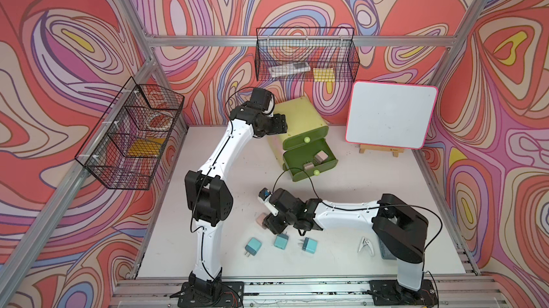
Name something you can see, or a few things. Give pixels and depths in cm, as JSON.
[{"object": "yellow item in left basket", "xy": [141, 147], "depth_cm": 72.8}, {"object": "teal plug one", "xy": [253, 245], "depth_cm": 83.1}, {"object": "teal plug three", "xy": [310, 245], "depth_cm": 84.1}, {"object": "small white clip", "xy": [364, 241], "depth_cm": 83.9}, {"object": "yellow sponge in back basket", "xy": [328, 72], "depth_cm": 91.9}, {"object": "wooden easel stand", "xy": [363, 148], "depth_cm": 108.5}]
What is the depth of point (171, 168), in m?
1.112
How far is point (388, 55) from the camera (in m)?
0.985
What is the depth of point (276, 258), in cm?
82.7
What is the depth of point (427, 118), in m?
1.019
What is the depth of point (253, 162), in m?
1.073
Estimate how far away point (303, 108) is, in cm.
99.8
